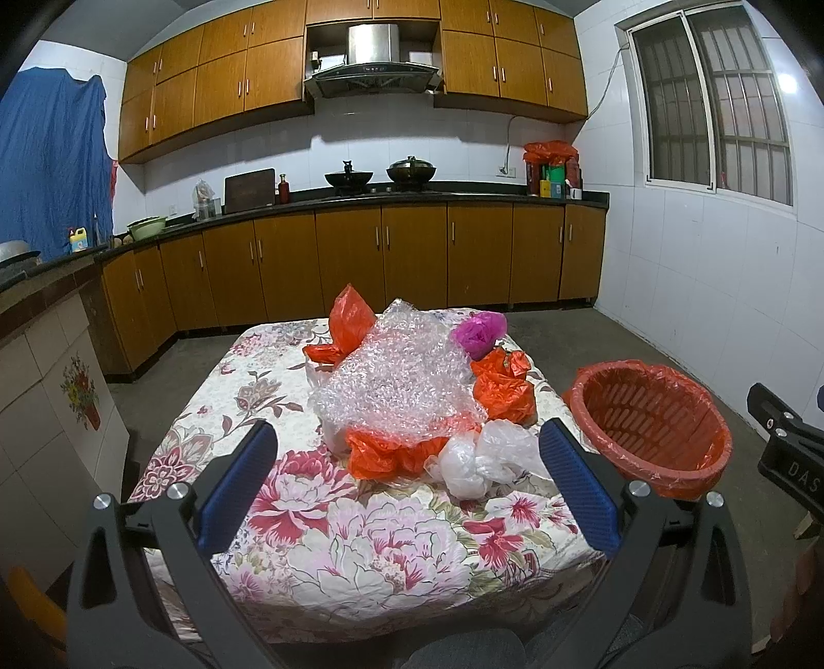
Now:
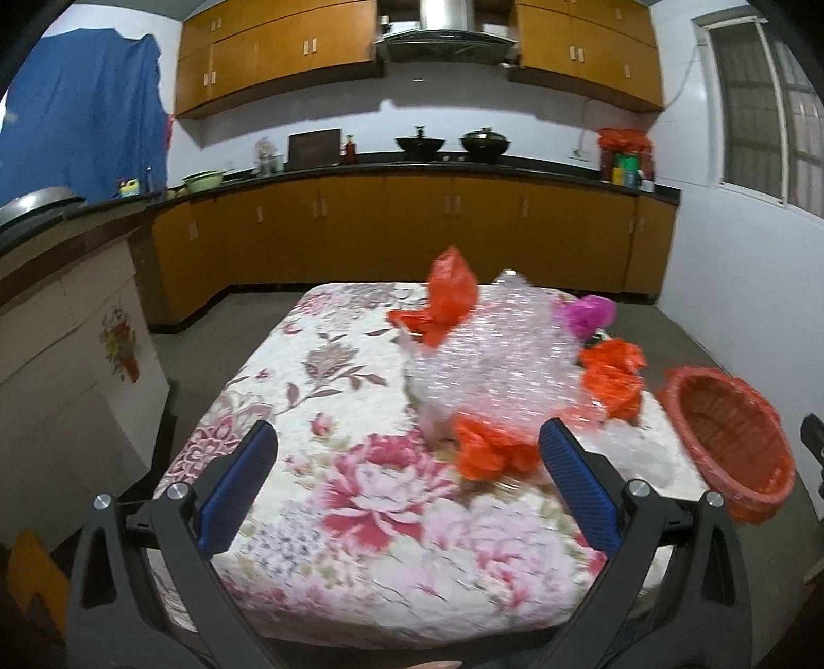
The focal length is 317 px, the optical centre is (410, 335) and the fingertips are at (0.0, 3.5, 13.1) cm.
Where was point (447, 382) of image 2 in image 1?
[337, 401]
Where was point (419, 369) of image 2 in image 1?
[316, 392]
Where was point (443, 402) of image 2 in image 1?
[334, 418]
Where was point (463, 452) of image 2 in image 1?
[353, 458]
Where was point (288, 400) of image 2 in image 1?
[223, 429]
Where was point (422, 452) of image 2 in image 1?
[328, 462]
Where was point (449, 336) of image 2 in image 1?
[343, 363]
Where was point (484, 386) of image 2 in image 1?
[371, 402]
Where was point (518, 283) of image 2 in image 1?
[407, 310]
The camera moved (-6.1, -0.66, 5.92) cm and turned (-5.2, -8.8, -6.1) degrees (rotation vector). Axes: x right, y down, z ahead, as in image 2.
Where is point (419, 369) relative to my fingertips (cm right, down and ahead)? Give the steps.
Match in image 1: (316, 392)
Lens distortion: too large to triangulate
Depth ≈ 27.8 cm
Right of the camera = (x - centre x) * depth / focal length = (419 - 410) * 27.8 / 317 = 0.8 cm
Down from the camera = (y - centre y) * depth / focal length = (369 - 335) * 27.8 / 317 = 3.0 cm
Offset = (right, down, depth) - fingertips = (0.8, 3.0, 27.8) - (0.0, 3.5, 13.1) = (0.8, -0.5, 14.7) cm
Would the fingertips close on that exact spot? no
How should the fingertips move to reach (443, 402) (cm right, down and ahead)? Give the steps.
Match in image 1: (334, 418)
Lens distortion: small
Corrected for the turn = (334, 418) rotated by (5.2, 8.8, 6.1) degrees = (378, 381)
Disparity in x = 378 - 443 = -65 px
Pixels from centre = 378 - 410 = -32 px
Depth = (focal length * move right - pixels from centre * move ahead) / disparity = (317 * (-6.1) - (-32) * 5.92) / (-65) = (-1933.7 - (-189.44)) / (-65) = -1744.26 / (-65) = 26.8 cm
Right of the camera = (x - centre x) * depth / focal length = (443 - 410) * 26.8 / 317 = 2.8 cm
Down from the camera = (y - centre y) * depth / focal length = (402 - 335) * 26.8 / 317 = 5.7 cm
Offset = (right, down, depth) - fingertips = (2.8, 5.7, 26.8) - (0.0, 3.5, 13.1) = (2.8, 2.2, 13.7) cm
Would the fingertips close on that exact spot? no
